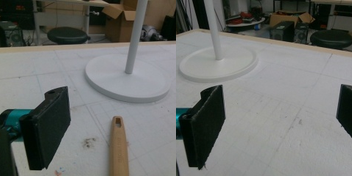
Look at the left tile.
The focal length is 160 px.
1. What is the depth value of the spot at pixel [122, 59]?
447 millimeters
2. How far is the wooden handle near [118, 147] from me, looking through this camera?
203 millimeters
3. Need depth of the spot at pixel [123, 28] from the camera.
2212 millimeters
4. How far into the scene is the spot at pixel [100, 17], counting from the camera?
2637 millimeters
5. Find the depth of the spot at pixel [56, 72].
387 millimeters
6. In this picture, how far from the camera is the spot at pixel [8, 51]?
471 millimeters
